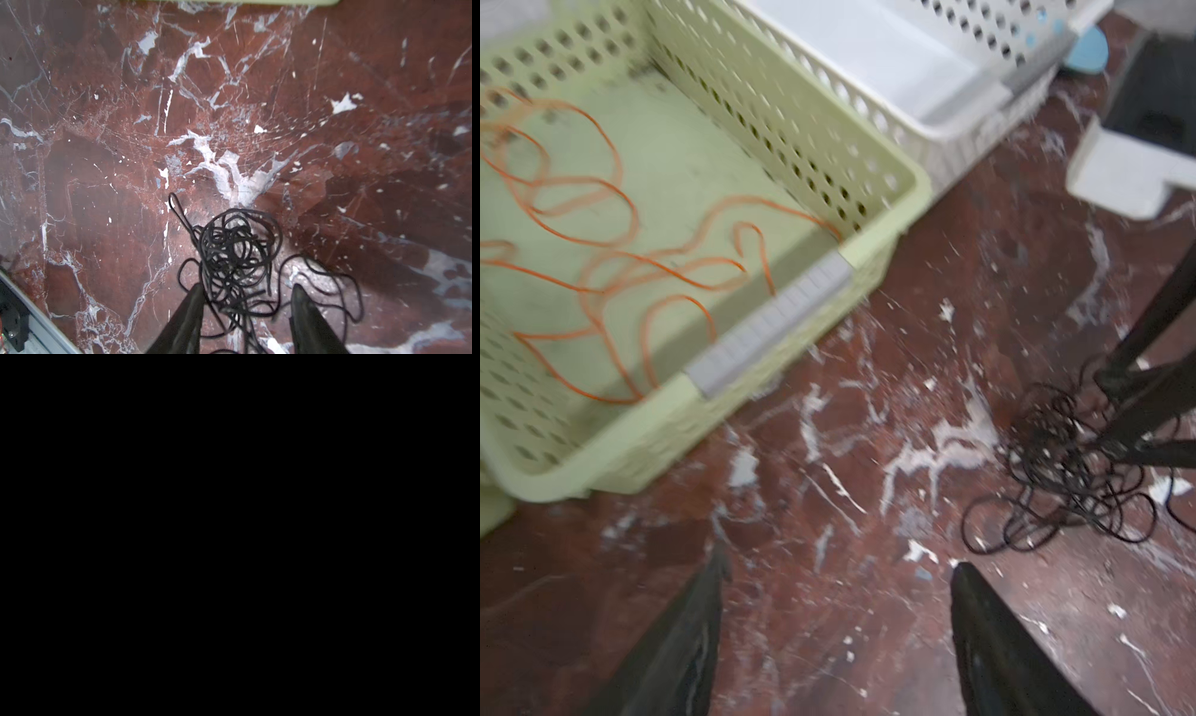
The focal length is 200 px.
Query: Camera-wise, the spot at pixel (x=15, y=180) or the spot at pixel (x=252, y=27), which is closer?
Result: The spot at pixel (x=252, y=27).
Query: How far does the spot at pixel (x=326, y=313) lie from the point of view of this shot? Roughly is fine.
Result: ~12 centimeters.
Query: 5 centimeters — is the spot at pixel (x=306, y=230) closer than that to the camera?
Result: No.
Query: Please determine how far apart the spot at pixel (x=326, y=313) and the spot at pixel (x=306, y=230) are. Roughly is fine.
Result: ~5 centimeters.
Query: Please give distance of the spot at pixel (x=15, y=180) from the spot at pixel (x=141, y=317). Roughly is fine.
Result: ~27 centimeters.
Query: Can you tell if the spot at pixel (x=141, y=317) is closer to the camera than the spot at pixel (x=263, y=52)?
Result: No.
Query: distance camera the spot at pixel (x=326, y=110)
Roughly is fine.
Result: ~11 centimeters.
